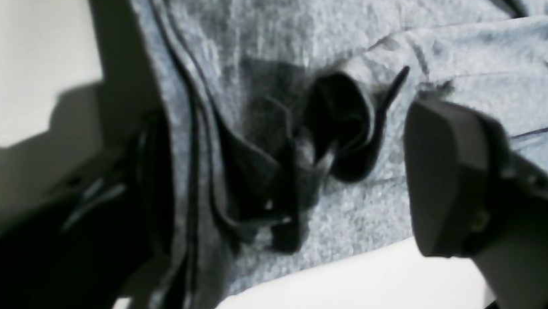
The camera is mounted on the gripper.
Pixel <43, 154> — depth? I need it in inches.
About 3.9 in.

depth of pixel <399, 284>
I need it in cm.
It's roughly 19.1 cm from the lens.

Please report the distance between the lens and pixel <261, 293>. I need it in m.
0.141 m from the camera.

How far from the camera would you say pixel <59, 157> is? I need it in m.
I'd estimate 0.101 m.

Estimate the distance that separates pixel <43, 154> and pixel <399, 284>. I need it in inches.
It's about 6.8 in.

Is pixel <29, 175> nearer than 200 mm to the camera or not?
Yes

